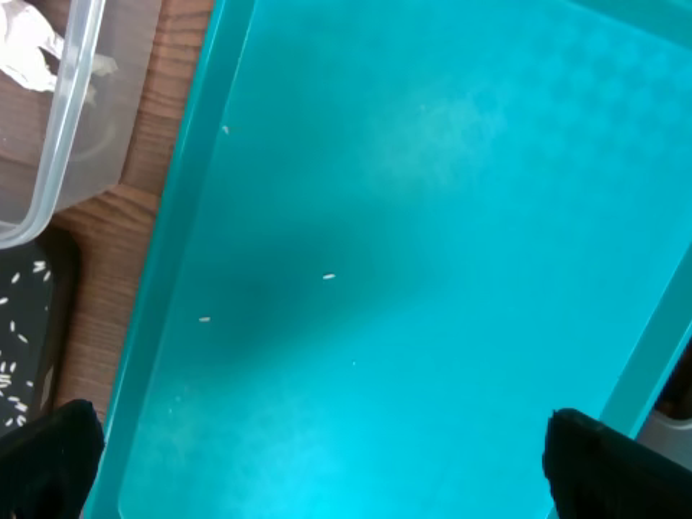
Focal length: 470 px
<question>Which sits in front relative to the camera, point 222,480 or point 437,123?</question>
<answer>Point 437,123.</answer>
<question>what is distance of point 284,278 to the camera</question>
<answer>0.262 m.</answer>
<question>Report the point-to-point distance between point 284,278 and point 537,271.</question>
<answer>0.144 m.</answer>
